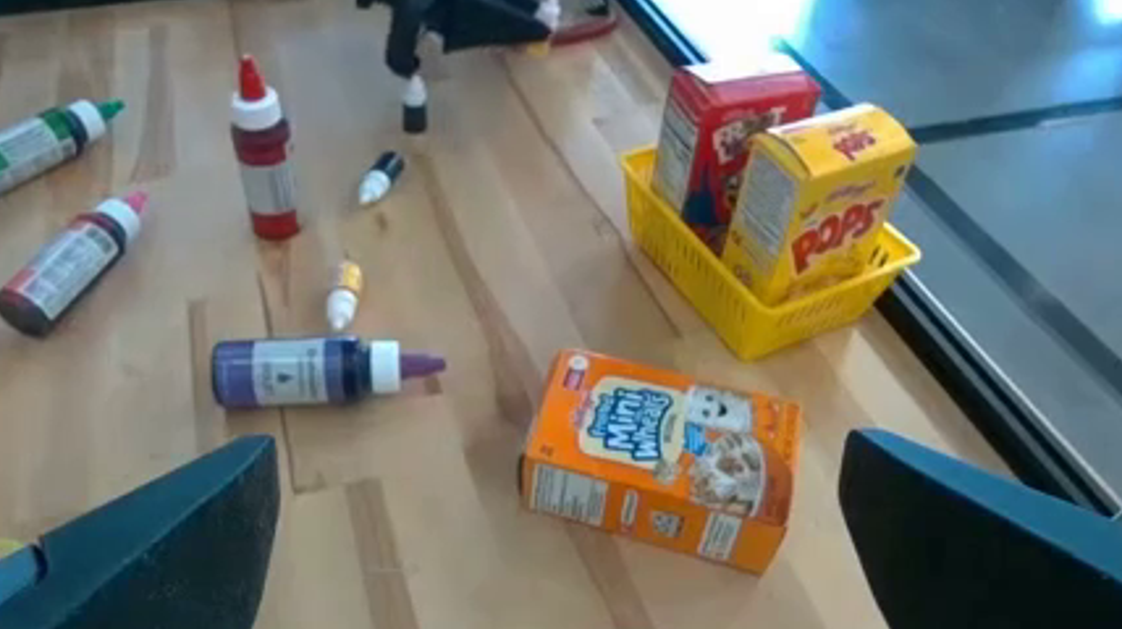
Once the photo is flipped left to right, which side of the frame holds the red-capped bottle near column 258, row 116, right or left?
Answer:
right
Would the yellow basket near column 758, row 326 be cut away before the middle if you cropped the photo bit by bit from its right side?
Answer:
yes
